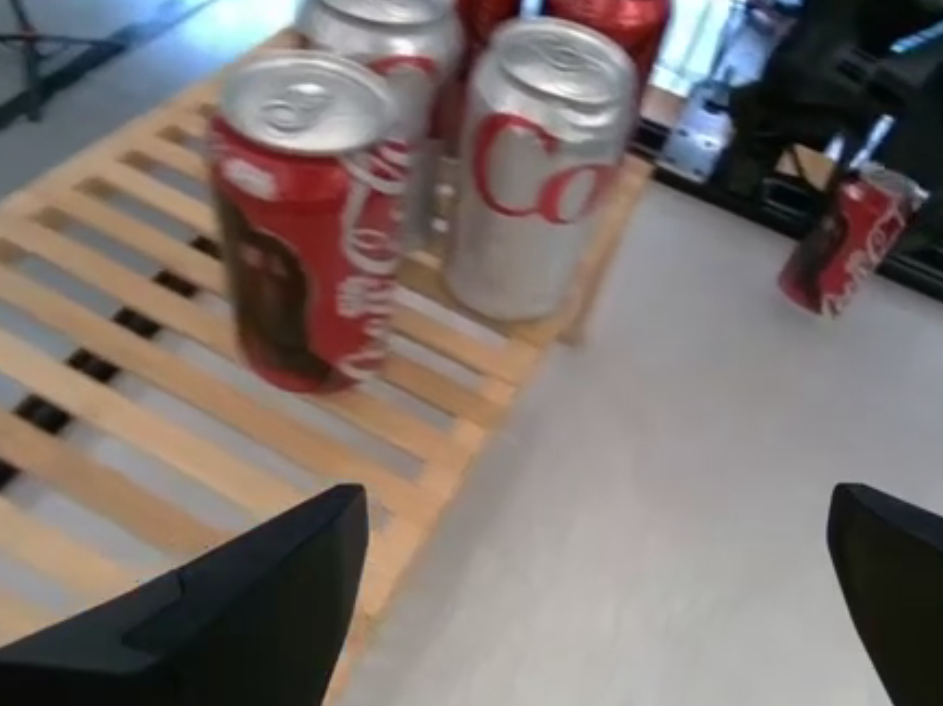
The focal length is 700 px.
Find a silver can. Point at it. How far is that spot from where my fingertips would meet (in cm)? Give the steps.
Where the fingertips would meet: pixel (591, 512), depth: about 11.0 cm
Silver can: pixel (547, 124), depth: about 25.0 cm
Forward = object depth - fingertip depth = 25.0 - 11.0 = 14.0 cm
Right of the fingertips: about -0.3 cm
Down from the fingertips: about -11.4 cm
Total distance = sqrt(forward^2 + right^2 + down^2) = sqrt(14.0^2 + (-0.3)^2 + (-11.4)^2) = 18.1 cm
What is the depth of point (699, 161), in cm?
72.0
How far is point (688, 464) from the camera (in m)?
0.525
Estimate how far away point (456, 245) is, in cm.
31.2
